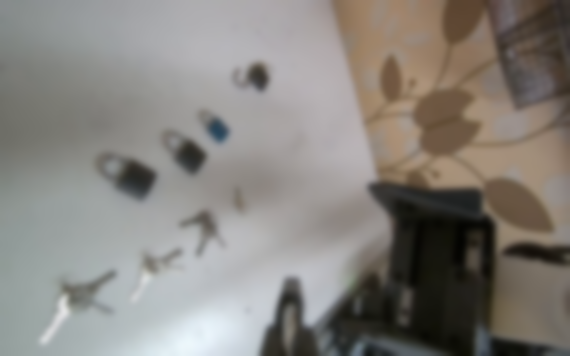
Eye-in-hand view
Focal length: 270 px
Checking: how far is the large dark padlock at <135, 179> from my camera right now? 284 millimeters
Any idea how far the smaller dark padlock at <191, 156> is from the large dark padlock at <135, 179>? 70 millimeters
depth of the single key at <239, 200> 383 millimeters
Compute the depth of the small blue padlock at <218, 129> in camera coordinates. 372 millimeters
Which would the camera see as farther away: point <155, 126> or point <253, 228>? point <253, 228>
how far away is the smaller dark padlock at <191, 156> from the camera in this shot 334 millimeters
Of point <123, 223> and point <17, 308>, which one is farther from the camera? point <123, 223>
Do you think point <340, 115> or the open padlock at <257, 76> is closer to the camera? the open padlock at <257, 76>
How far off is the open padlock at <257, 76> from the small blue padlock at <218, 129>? 131 millimeters
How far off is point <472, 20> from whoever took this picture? 594 millimeters
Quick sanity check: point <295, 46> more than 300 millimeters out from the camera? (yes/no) yes
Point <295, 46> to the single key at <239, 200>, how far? 350 millimeters
